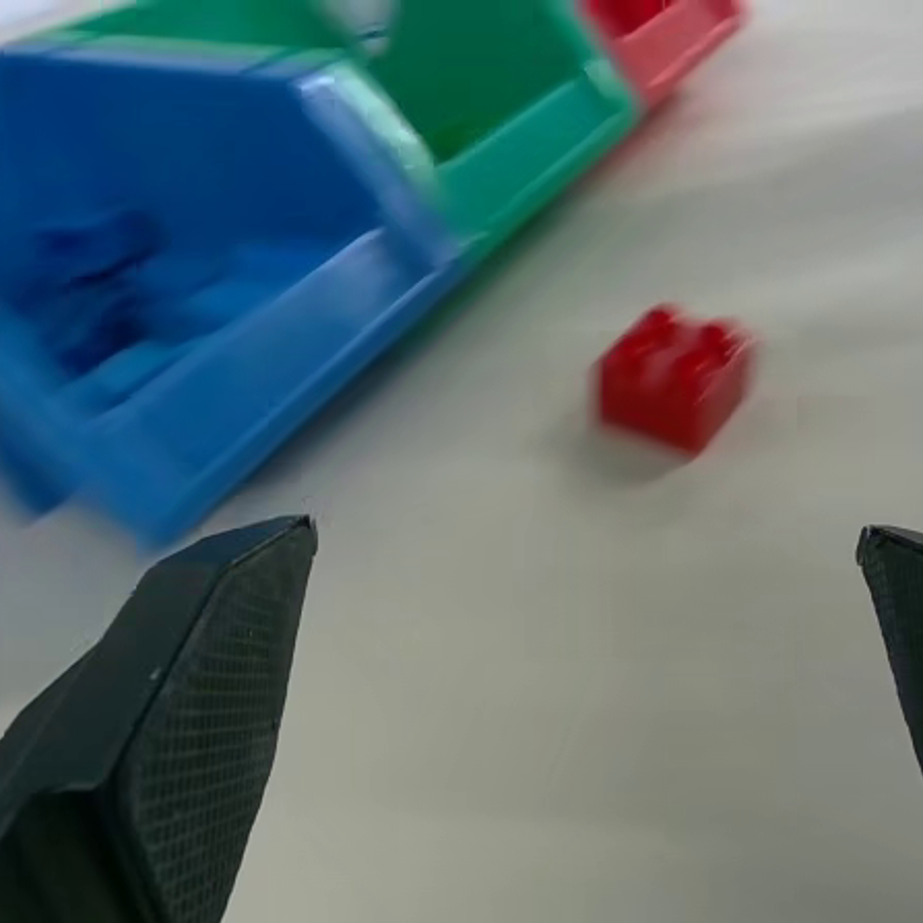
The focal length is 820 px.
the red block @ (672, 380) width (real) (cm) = 3.8
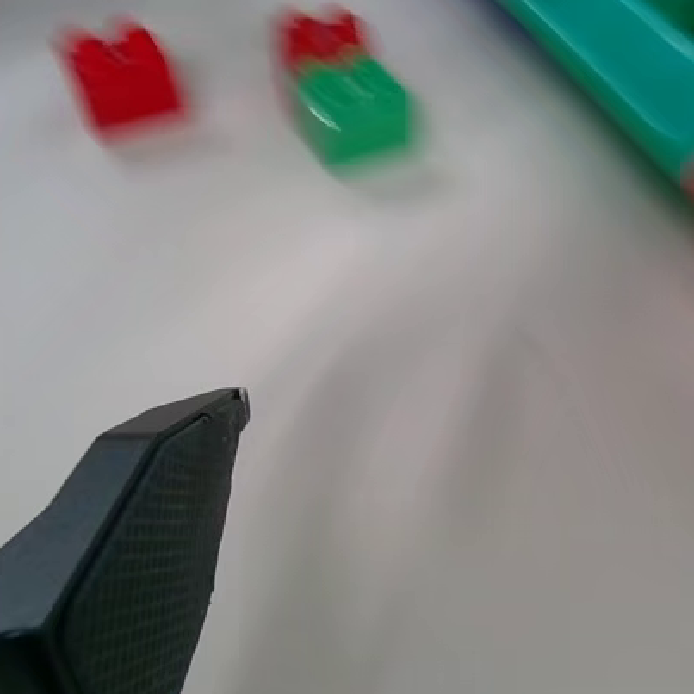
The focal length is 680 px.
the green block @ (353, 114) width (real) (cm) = 3.9
